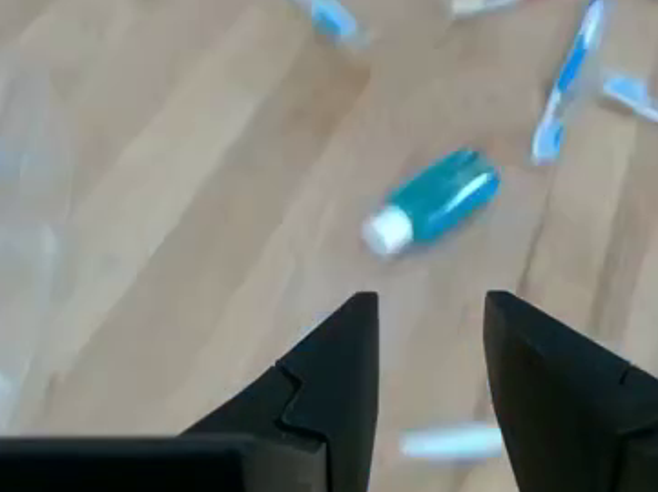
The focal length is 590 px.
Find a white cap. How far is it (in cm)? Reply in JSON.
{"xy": [389, 230], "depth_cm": 32.5}
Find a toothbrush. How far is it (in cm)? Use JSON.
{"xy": [627, 92], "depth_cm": 44.0}
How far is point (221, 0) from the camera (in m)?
0.388
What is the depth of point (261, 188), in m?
0.336
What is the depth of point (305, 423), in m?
0.061
